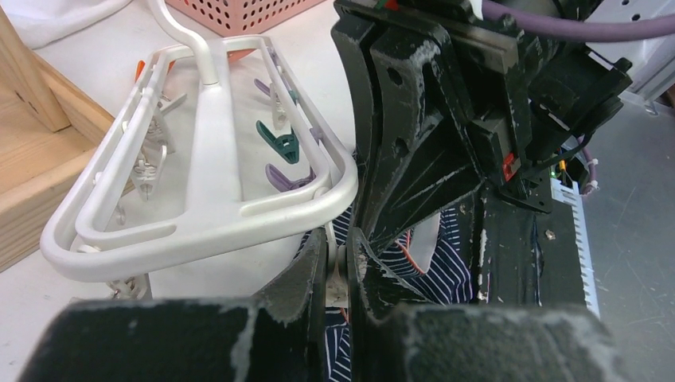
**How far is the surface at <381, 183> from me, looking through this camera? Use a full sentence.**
The camera sees the surface at <381, 183> at a depth of 16.0 cm.

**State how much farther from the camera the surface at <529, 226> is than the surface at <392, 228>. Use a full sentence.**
The camera's distance to the surface at <529, 226> is greater than its distance to the surface at <392, 228> by 20.4 cm.

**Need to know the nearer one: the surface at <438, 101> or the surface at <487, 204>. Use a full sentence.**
Checking the surface at <438, 101> against the surface at <487, 204>, the one with less depth is the surface at <438, 101>.

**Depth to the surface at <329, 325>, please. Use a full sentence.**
Along the camera's viewing axis, the surface at <329, 325> is 7.7 cm out.

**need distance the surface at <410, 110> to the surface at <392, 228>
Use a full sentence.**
Measured point to point, the surface at <410, 110> and the surface at <392, 228> are 7.7 cm apart.

